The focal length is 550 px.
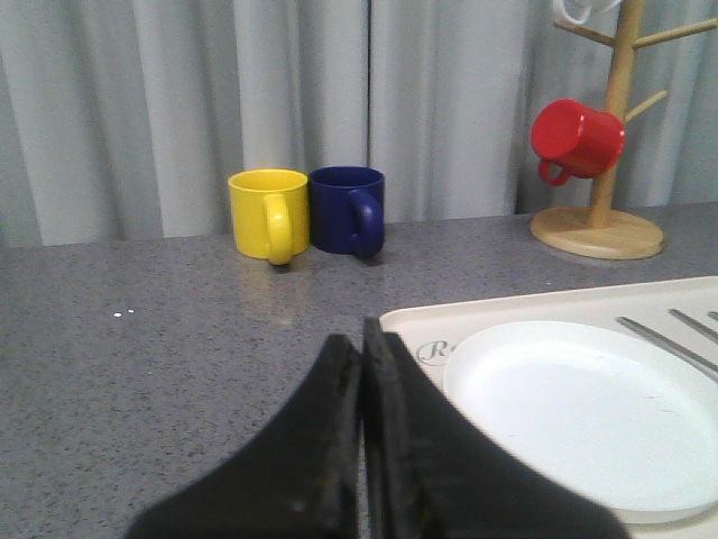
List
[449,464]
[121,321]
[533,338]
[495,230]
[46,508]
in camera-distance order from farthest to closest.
[495,230] > [121,321] > [533,338] > [46,508] > [449,464]

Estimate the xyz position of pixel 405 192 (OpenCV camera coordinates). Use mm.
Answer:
(59, -68, 717)

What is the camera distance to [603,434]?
0.356 metres

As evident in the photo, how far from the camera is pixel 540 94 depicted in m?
0.704

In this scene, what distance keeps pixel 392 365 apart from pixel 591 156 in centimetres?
53.8

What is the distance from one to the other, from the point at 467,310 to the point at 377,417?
0.410 m

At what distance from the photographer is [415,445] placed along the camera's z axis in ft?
0.233

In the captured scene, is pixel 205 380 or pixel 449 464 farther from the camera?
pixel 205 380

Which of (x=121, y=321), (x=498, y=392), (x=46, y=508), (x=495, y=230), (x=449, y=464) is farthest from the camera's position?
(x=495, y=230)

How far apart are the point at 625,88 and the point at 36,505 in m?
0.632

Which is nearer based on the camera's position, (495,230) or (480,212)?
(495,230)

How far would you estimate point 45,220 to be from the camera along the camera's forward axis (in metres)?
0.633

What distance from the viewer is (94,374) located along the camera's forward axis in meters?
0.417

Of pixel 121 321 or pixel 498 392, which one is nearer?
pixel 498 392

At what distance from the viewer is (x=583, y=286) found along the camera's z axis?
21.72 inches

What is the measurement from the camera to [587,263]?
60.2 centimetres

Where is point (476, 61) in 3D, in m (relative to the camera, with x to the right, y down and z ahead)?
(0.138, -0.218, 0.656)

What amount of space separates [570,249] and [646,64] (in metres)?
0.278

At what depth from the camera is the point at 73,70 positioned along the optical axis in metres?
0.596

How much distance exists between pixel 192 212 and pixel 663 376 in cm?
51.6

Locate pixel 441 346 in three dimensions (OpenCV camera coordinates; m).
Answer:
(0.066, 0.083, 0.449)

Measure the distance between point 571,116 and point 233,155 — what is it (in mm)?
387

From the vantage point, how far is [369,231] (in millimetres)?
568
